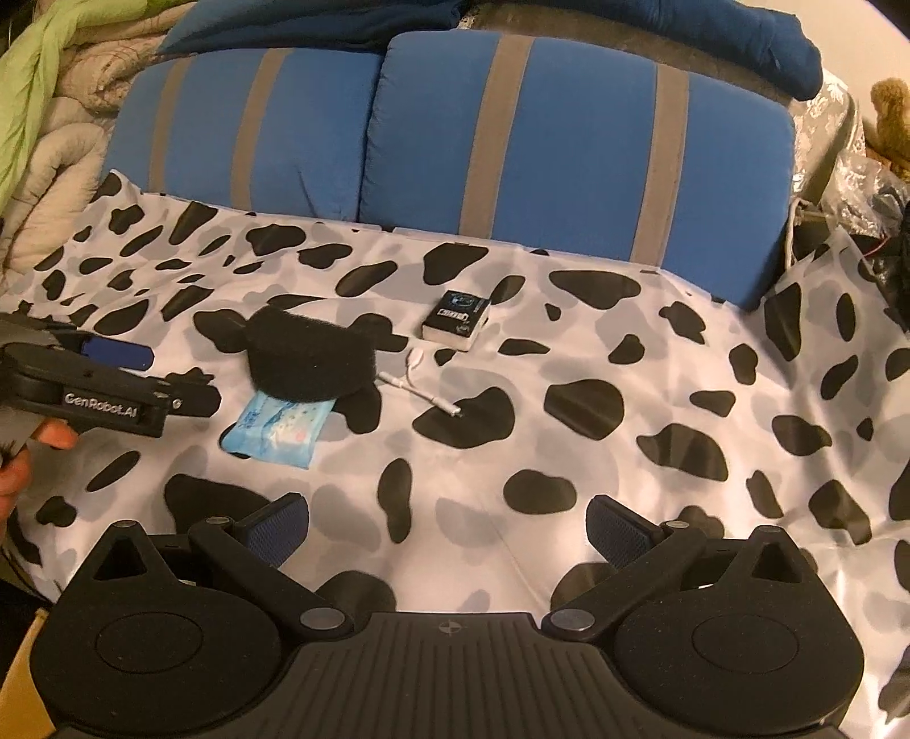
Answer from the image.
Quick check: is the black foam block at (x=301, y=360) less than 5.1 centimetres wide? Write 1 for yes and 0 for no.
0

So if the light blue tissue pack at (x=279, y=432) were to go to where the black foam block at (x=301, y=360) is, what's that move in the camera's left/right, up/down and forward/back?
1.4 centimetres to the right, 5.5 centimetres up and 1.1 centimetres forward

